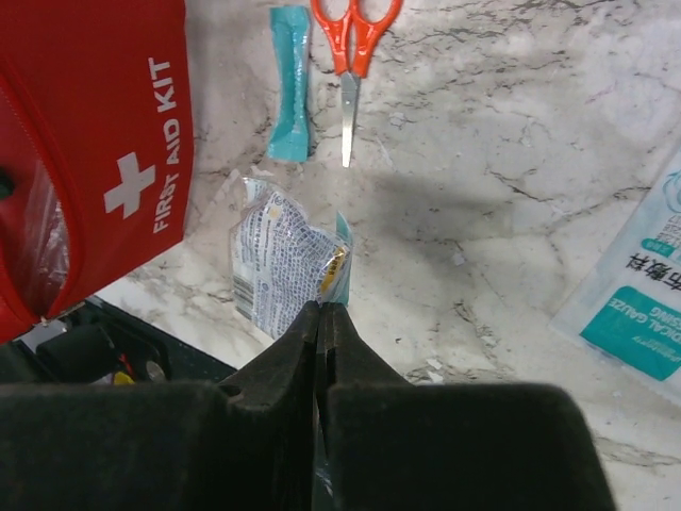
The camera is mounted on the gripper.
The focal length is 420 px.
How far off is the crinkled packet seen at column 279, row 261 from whoever took this picture (cm)? Format: JSON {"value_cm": 14.7}
30 cm — is the point at column 663, row 64 closer than that to the camera? Format: JSON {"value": true}
Estimate the true distance between the crinkled packet seen at column 279, row 261 and the point at column 252, row 108. Measure in cm. Format: JSON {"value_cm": 13.3}
Compute the depth of the point at column 252, row 108 in camera coordinates. Measure in cm. Format: JSON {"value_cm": 24.2}
What's the depth of the point at column 549, row 331 in this frame (cm)? Format: JSON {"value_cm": 19.5}
Checking: how far is the point at column 71, row 438 from my camera right now (cm)? Format: JSON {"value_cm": 3.1}
